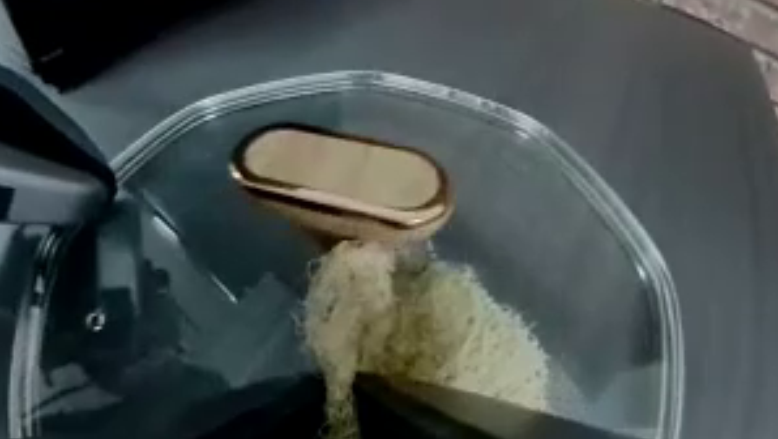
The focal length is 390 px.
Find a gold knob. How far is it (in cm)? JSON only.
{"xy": [340, 178], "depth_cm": 12.0}
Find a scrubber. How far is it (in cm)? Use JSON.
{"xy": [416, 330], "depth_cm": 11.0}
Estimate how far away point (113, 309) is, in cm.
16.1
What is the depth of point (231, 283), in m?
0.172
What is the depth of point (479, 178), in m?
0.213
